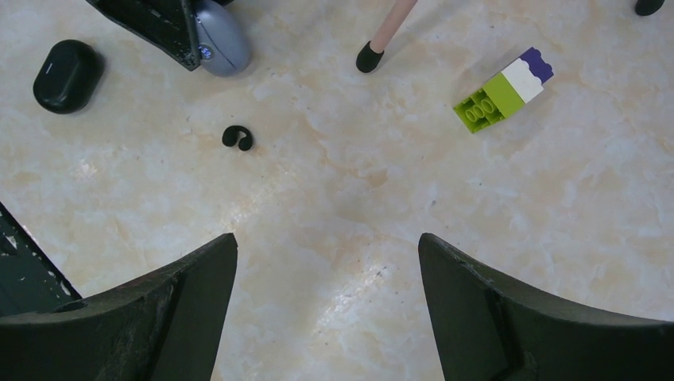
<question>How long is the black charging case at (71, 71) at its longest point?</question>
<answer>Around 2.5 inches.</answer>
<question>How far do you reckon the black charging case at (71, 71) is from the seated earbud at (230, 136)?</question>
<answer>Around 5.7 inches.</answer>
